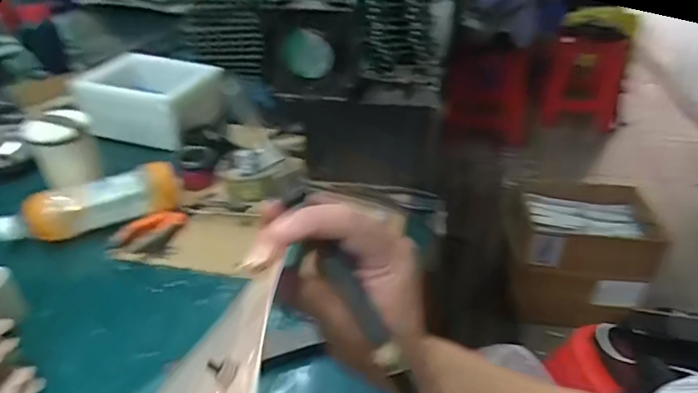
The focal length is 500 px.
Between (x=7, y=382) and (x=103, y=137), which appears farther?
(x=103, y=137)

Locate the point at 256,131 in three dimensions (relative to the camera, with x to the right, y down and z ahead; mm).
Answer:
(-154, -108, 836)

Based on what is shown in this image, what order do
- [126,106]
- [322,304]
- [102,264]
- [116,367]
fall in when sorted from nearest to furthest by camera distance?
[322,304] < [116,367] < [102,264] < [126,106]

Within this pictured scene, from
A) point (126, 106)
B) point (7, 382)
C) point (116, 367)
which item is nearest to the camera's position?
point (7, 382)

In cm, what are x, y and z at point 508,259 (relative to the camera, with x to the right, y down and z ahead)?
(41.8, 16.5, 131.1)

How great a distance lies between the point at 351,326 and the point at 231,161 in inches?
18.09

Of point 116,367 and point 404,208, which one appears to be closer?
point 116,367

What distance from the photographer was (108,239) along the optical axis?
64.3 cm

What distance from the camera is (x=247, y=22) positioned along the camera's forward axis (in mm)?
885

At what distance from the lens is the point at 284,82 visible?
0.701 m

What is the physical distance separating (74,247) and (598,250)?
123.4 cm

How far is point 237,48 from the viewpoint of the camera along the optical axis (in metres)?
0.948

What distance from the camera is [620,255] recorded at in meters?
1.360

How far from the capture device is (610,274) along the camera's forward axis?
1392mm

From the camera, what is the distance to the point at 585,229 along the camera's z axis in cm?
145.2

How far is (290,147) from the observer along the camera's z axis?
750 millimetres

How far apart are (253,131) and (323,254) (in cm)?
61.1

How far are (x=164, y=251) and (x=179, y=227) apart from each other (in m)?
0.039

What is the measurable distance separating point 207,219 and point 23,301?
223mm

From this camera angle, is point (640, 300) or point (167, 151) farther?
point (640, 300)

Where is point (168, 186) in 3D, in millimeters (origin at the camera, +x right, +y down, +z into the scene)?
(-247, -14, 686)

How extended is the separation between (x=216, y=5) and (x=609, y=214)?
1256 millimetres

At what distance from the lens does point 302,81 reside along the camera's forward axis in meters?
0.671
